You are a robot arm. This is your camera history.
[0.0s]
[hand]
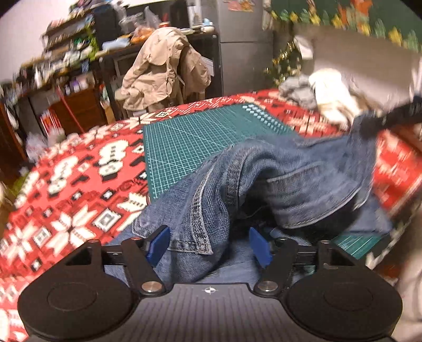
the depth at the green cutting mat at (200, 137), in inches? 14.8
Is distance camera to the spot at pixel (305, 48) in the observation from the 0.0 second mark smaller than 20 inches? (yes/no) no
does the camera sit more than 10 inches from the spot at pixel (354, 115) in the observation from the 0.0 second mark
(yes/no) yes
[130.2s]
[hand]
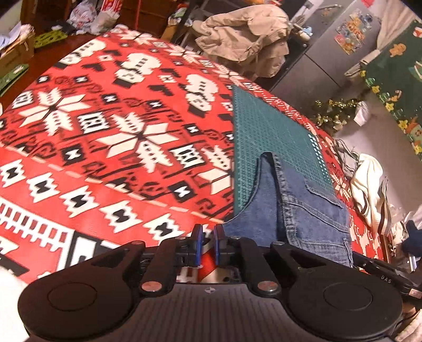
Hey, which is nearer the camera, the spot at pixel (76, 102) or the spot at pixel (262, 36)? spot at pixel (76, 102)
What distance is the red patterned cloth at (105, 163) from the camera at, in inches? 7.2
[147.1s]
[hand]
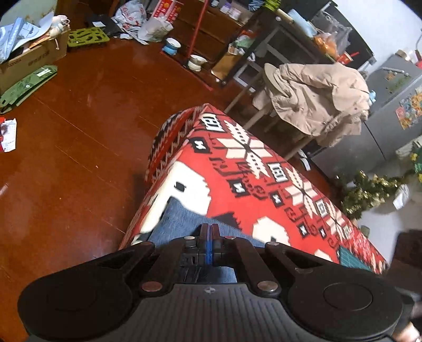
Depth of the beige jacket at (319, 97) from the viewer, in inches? 29.7
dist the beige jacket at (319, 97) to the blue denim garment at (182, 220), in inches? 35.8
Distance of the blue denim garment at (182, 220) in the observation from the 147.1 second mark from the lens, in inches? 6.3
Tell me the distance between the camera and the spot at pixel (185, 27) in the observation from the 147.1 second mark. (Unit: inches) 43.3
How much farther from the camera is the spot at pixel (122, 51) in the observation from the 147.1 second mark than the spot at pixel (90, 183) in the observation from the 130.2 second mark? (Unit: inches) 33.0
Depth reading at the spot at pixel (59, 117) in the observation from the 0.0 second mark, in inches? 53.9
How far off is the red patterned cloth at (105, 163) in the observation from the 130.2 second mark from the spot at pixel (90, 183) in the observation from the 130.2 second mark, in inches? 1.2
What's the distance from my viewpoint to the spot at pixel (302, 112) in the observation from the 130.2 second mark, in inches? 61.5
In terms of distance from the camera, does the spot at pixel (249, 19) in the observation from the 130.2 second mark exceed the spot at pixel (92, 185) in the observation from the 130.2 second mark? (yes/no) yes
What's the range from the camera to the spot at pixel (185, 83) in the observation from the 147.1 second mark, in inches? 45.4
